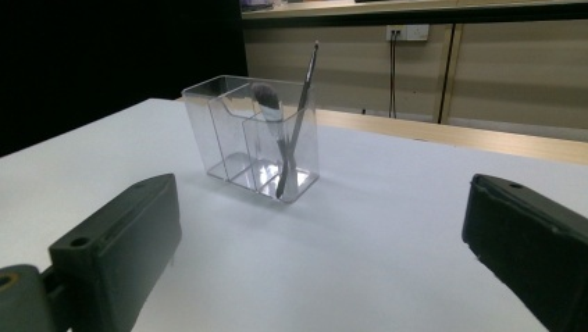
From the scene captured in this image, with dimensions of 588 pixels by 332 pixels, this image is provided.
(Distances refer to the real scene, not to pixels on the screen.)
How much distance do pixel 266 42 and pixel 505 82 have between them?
115.1 cm

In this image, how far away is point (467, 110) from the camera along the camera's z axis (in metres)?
1.359

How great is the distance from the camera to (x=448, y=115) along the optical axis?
55.54 inches

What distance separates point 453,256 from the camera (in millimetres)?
219

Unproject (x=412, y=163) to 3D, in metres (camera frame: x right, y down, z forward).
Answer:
(0.129, -0.003, 0.331)

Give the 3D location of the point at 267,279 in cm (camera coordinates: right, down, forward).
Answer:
(-1.9, 8.3, 22.0)

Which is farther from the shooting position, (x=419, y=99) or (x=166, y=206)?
(x=419, y=99)

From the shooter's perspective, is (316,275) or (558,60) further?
(558,60)

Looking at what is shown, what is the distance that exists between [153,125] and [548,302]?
0.541 m

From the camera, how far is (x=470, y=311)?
183 millimetres

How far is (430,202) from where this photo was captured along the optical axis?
0.894ft

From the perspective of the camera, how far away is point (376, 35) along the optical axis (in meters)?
1.367

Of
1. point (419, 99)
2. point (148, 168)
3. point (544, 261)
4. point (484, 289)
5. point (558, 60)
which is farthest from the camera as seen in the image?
point (419, 99)

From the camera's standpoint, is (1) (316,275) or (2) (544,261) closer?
(2) (544,261)

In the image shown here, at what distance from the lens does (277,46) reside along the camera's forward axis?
1.627 metres

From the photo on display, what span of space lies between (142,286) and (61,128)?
102.2cm

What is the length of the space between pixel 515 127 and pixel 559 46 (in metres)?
0.337

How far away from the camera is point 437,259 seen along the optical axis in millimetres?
219

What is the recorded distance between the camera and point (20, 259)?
0.869ft

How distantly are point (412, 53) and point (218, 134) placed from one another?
128.5cm

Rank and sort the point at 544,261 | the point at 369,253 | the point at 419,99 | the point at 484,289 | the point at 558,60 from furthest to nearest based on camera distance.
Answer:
the point at 419,99 > the point at 558,60 > the point at 369,253 > the point at 484,289 > the point at 544,261

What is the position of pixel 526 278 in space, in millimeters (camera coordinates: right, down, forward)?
(54, 26, 69)

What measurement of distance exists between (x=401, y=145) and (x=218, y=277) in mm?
257
